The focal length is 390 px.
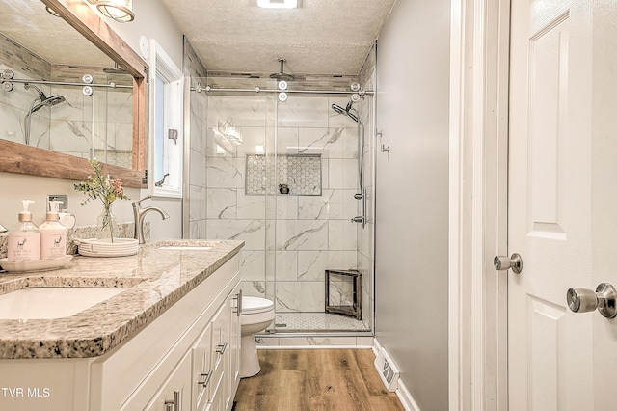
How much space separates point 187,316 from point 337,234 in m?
2.62

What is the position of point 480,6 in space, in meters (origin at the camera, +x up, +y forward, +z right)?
(0.68, 1.32, 0.59)

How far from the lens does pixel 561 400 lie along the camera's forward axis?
1026 mm

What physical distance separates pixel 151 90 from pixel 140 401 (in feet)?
6.52

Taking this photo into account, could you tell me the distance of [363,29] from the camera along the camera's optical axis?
2893 mm

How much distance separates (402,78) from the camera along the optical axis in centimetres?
230

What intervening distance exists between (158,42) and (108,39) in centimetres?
77

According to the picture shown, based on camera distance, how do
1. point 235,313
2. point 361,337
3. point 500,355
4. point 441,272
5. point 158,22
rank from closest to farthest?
point 500,355 → point 441,272 → point 235,313 → point 158,22 → point 361,337

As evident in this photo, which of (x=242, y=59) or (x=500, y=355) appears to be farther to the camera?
(x=242, y=59)

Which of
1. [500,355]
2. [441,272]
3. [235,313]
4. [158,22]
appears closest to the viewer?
[500,355]

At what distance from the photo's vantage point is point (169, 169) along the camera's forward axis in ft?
9.50

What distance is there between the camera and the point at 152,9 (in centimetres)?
237

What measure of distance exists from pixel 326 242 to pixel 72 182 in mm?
2389

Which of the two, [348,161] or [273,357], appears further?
[348,161]

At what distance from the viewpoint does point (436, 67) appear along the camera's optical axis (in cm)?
172

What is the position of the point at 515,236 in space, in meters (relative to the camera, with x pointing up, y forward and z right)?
(-0.10, 1.25, 0.67)

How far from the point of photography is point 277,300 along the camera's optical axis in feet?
11.3

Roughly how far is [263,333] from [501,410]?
2.06 metres

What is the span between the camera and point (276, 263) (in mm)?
3492

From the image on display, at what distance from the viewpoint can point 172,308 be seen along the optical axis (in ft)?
3.09

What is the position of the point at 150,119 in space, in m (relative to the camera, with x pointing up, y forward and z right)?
(0.52, 2.30, -0.94)

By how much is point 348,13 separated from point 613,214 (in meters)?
2.28

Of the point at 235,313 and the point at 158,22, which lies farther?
the point at 158,22
